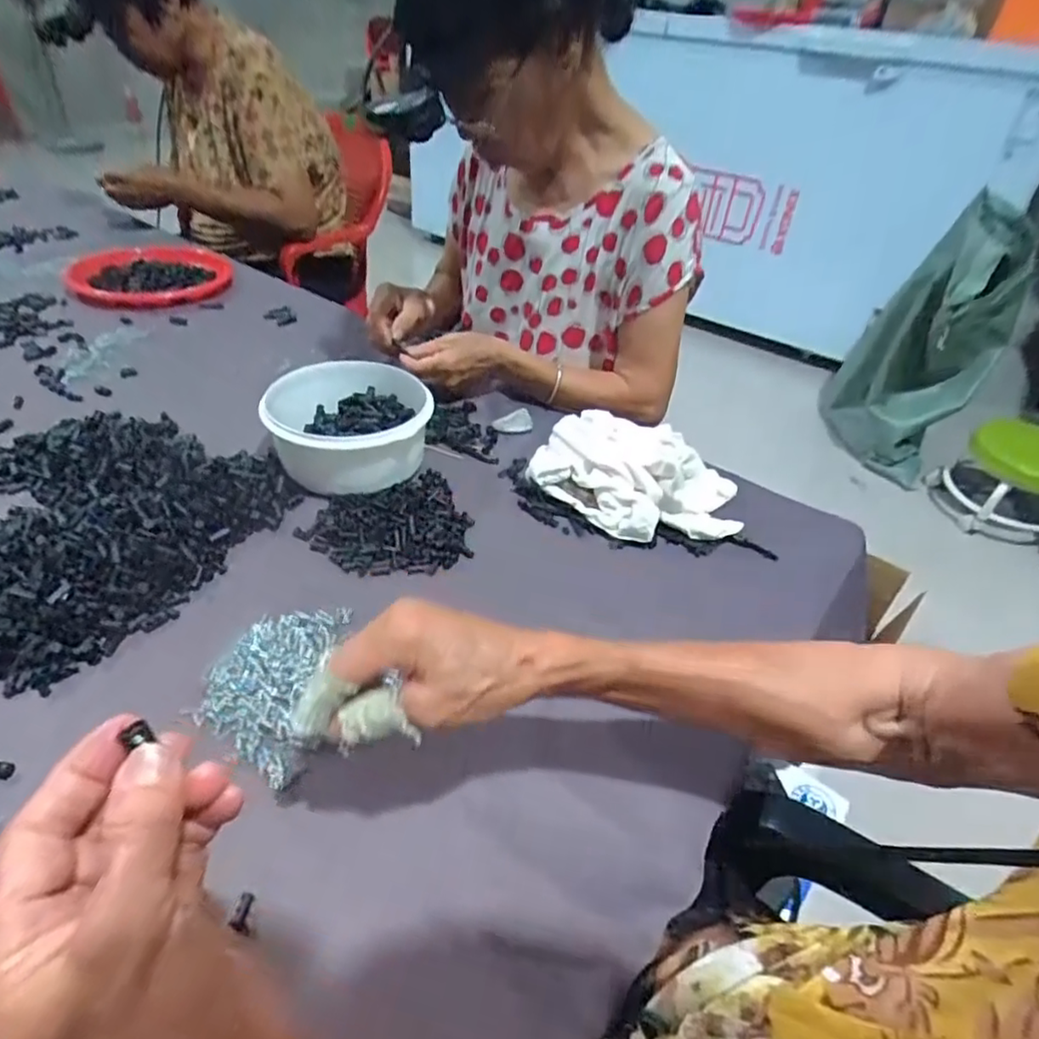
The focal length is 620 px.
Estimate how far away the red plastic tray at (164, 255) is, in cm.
95.8
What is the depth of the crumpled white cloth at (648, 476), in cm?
62.7
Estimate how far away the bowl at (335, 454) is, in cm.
63.8
